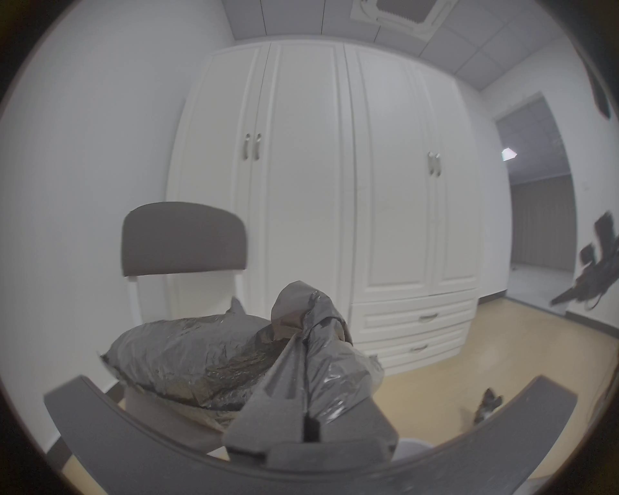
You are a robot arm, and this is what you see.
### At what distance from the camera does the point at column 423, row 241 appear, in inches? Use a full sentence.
The distance between the lens and the point at column 423, row 241 is 25.0 in.

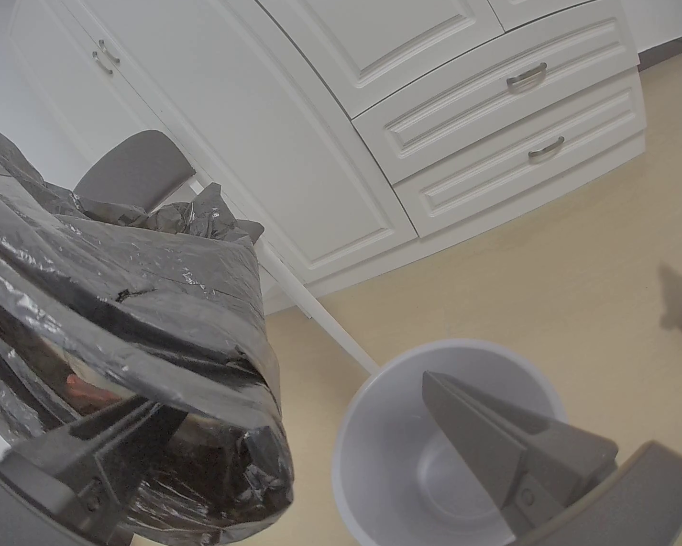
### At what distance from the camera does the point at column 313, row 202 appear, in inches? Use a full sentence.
The distance between the lens and the point at column 313, row 202 is 25.3 in.

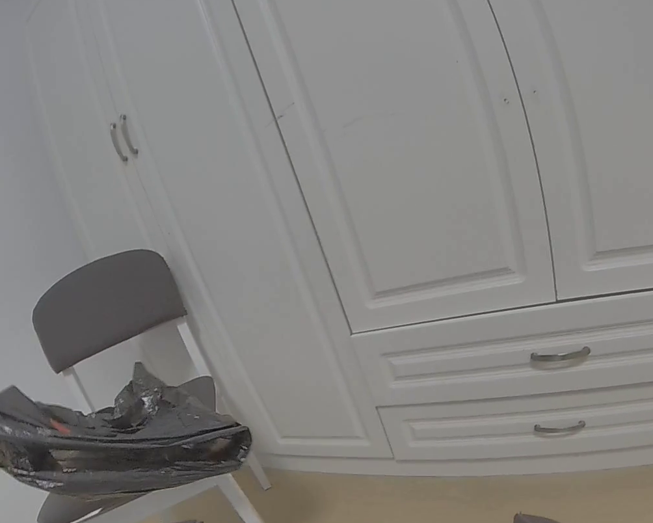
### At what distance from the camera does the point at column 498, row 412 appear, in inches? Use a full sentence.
The distance between the lens and the point at column 498, row 412 is 23.2 in.

